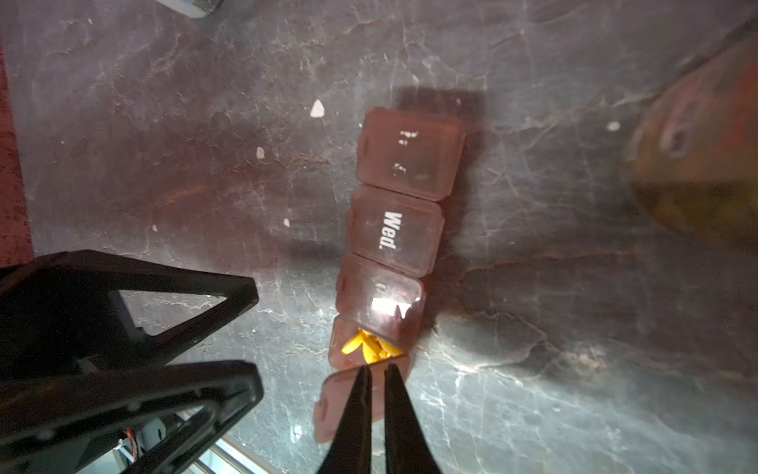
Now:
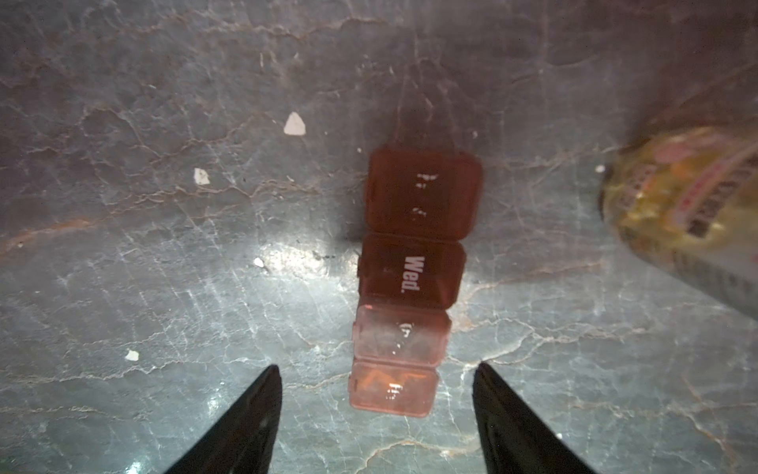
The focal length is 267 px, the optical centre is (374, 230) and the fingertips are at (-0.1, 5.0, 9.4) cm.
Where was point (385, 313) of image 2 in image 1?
[364, 268]
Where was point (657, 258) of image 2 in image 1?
[669, 212]
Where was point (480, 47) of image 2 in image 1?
[458, 23]
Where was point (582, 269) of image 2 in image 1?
[606, 258]
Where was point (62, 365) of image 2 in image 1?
[174, 291]
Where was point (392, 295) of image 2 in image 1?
[372, 249]
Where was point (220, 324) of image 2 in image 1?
[258, 275]
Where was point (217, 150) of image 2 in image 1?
[270, 133]
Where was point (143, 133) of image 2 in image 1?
[234, 124]
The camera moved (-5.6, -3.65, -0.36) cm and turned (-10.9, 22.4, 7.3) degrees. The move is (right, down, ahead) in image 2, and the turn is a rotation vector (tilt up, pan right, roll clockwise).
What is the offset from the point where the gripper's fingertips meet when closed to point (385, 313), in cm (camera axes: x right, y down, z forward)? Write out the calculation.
Same point in image 1: (364, 268)
Lens distortion: small
Corrected for the turn = (364, 268) rotated by (10.9, -22.4, -7.3) degrees = (255, 226)
Parallax in x = 255 - 385 = -130 px
Pixels from centre = 255 - 374 = -119 px
Depth = (focal length · move right - pixels from centre · move ahead) / parallax = (267 · (-5.6) - (-119) · (-0.36)) / (-130) = (-1495.2 - 42.84) / (-130) = -1538.04 / (-130) = 11.8 cm
Right of the camera ≈ 0.5 cm
Down from the camera ≈ 3.5 cm
Offset = (right, down, depth) - fingertips = (0.5, 3.5, 11.8) - (-0.1, 5.0, 9.4) = (0.6, -1.5, 2.4) cm
Between the fingers? no
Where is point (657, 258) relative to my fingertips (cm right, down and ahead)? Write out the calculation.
Same point in image 1: (669, 212)
Lens distortion: small
Corrected for the turn = (669, 212) rotated by (10.9, -22.4, -7.3) degrees = (501, 147)
Parallax in x = 501 - 657 = -156 px
Pixels from centre = 501 - 374 = 127 px
Depth = (focal length · move right - pixels from centre · move ahead) / parallax = (267 · (-5.6) - 127 · (-0.36)) / (-156) = (-1495.2 - (-45.72)) / (-156) = -1449.48 / (-156) = 9.3 cm
Right of the camera = (x - centre x) · depth / focal length = (657 - 374) · 9.3 / 267 = 9.9 cm
Down from the camera = (y - centre y) · depth / focal length = (258 - 230) · 9.3 / 267 = 1.0 cm
Offset = (right, down, depth) - fingertips = (9.9, 1.0, 9.3) - (-0.1, 5.0, 9.4) = (10.0, -4.0, -0.1) cm
Between the fingers? no
